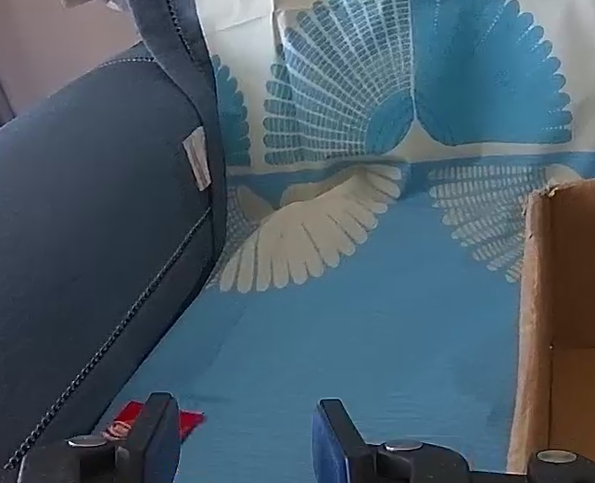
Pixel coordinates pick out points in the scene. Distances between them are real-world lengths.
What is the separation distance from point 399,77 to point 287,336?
230mm

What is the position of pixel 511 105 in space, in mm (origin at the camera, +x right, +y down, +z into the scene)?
(175, -111, 541)

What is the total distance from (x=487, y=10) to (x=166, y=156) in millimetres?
293

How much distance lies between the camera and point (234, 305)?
1.715ft

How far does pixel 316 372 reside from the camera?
43.9cm

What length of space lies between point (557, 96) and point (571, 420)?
0.29 metres

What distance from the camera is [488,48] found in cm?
53.9

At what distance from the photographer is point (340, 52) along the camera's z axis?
56.0 cm

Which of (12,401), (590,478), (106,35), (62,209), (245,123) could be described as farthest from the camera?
(106,35)

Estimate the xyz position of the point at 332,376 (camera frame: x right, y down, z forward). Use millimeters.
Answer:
(22, 85, 432)

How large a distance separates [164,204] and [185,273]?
0.06m

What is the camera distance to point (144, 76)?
0.62 m

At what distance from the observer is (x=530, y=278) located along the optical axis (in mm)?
262

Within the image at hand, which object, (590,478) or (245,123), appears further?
(245,123)

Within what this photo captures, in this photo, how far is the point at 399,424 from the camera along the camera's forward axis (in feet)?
1.26

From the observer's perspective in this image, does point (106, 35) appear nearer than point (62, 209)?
No

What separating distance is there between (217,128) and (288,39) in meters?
0.12

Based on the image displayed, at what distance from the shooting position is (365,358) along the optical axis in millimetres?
440

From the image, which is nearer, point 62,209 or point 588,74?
point 62,209

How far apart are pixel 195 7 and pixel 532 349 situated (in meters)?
0.50

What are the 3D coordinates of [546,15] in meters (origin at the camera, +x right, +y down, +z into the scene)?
(0.202, -0.181, 0.513)

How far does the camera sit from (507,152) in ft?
1.81

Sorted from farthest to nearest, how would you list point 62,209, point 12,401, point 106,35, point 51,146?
1. point 106,35
2. point 51,146
3. point 62,209
4. point 12,401
